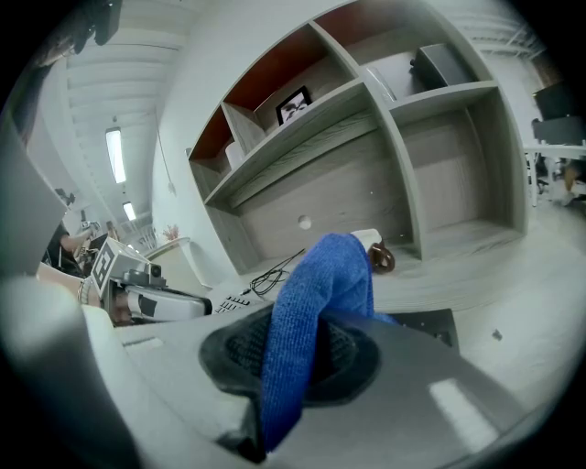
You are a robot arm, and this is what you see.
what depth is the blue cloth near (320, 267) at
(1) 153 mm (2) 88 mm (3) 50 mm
(2)
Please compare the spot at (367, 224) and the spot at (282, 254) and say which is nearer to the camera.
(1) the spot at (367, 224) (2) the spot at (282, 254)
(1)
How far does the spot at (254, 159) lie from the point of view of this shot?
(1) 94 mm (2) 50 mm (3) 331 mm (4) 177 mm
(3)
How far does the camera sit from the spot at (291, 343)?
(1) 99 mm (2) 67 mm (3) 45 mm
(2)
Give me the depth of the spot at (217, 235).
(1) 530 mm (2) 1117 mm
(1)
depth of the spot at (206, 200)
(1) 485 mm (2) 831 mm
(1)
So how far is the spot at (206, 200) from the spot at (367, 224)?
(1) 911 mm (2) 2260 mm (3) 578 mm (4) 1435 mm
(3)
